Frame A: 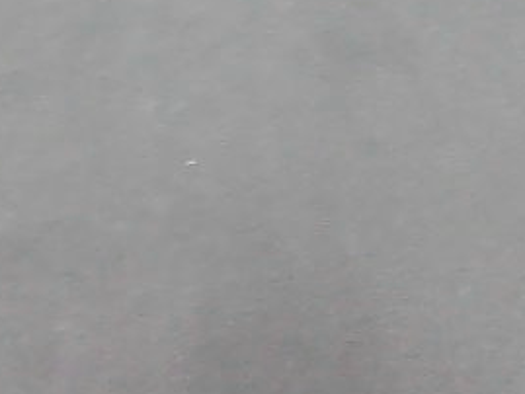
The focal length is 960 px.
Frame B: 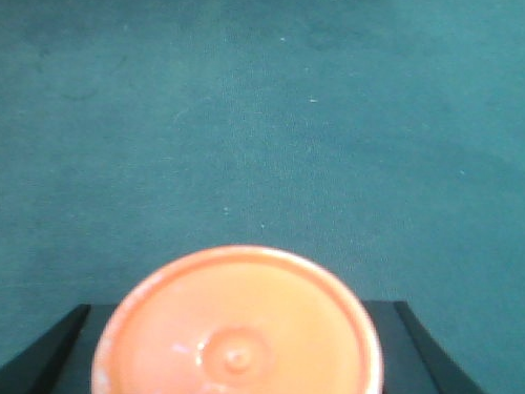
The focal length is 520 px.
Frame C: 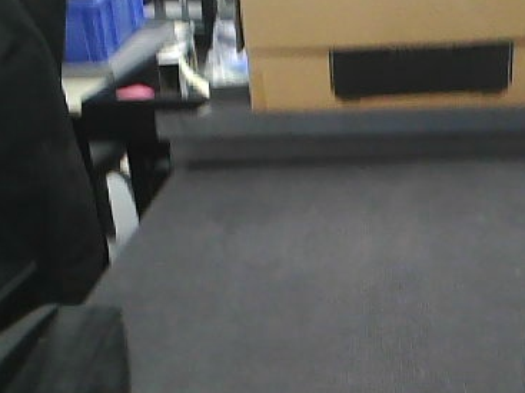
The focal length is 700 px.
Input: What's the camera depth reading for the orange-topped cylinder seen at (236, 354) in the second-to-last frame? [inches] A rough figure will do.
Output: I'd estimate 3in.
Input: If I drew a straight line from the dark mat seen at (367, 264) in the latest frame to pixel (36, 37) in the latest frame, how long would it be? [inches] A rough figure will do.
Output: It's about 24in.
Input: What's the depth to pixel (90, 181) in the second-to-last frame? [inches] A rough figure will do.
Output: 20in, roughly.
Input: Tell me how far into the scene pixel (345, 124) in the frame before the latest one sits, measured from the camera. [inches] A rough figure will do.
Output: Roughly 22in from the viewpoint.
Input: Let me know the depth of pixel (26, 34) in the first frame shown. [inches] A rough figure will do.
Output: The camera is 24in from pixel (26, 34) in the first frame shown.
